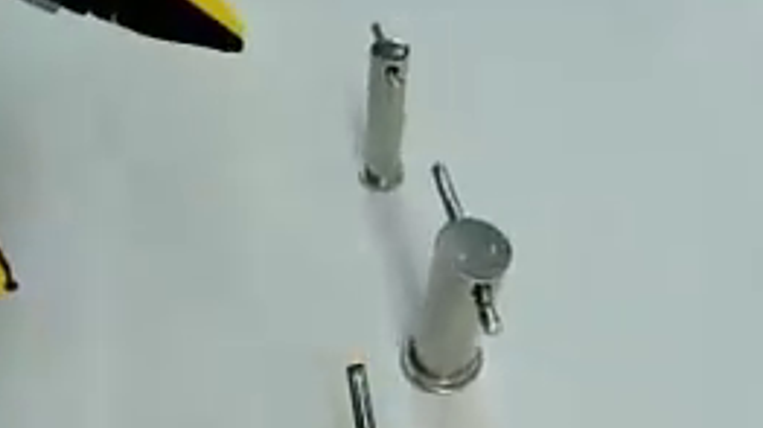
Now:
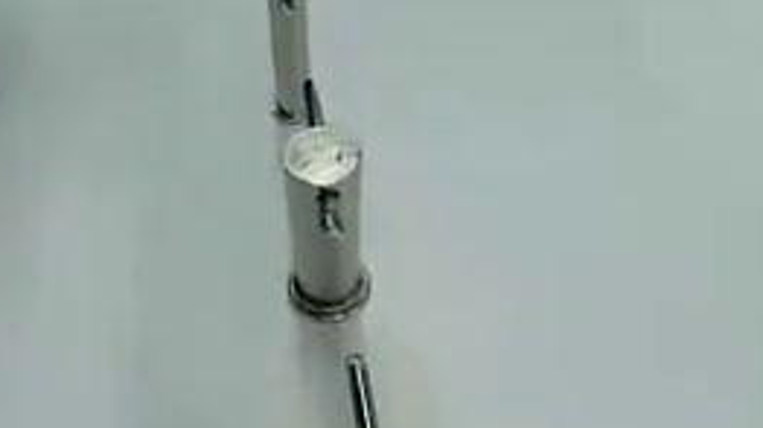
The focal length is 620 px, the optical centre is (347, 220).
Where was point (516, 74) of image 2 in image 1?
[578, 131]
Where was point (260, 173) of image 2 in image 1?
[345, 240]
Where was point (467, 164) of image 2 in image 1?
[544, 227]
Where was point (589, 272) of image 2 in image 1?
[664, 330]
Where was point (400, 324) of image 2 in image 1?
[500, 392]
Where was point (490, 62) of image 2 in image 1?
[553, 119]
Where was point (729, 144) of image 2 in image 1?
out of view
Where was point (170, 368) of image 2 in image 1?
out of view
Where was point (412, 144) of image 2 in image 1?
[490, 207]
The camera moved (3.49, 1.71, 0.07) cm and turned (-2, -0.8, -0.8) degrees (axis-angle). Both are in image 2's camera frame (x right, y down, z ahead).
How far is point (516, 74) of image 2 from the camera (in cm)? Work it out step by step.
Same point in image 1: (578, 131)
Lens distortion: too large to triangulate
Estimated depth ≈ 26.7 cm
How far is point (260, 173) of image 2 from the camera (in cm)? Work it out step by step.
Same point in image 1: (345, 240)
Lens distortion: small
Without the rotation = (345, 240) rotated by (2, 0.8, 0.8) degrees = (354, 218)
Disparity in x = 354 - 260 = 94 px
Pixels from centre = 354 - 347 = 7 px
Depth = (focal length · move right - pixels from centre · move ahead) / disparity = (620 · 3.49 - 7 · 0.07) / 94 = (2163.8 - 0.49) / 94 = 2163.31 / 94 = 23.0 cm
